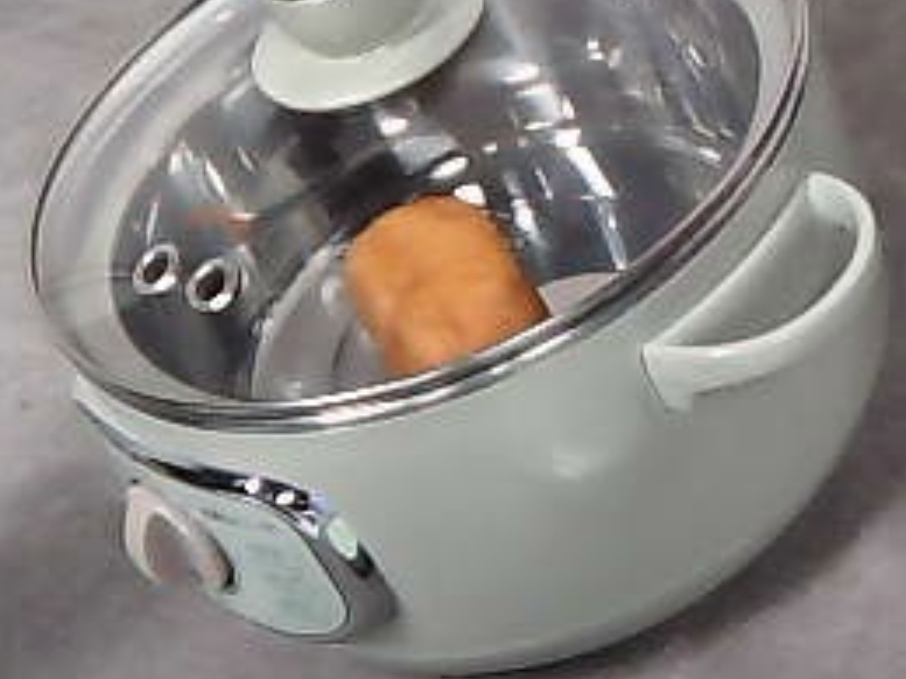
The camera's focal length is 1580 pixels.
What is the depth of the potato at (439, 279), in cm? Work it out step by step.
Actual size ≈ 5.0 cm
Edge pixels: (363, 317), (510, 244)
Size in pixels = √((510 − 363)² + (317 − 244)²) = 164 px
Distance = focal length × actual size ÷ size in pixels = 1580 × 5.0 ÷ 164 = 48.2 cm
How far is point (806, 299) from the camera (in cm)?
42.0
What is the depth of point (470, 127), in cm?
54.9
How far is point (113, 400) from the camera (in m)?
0.436
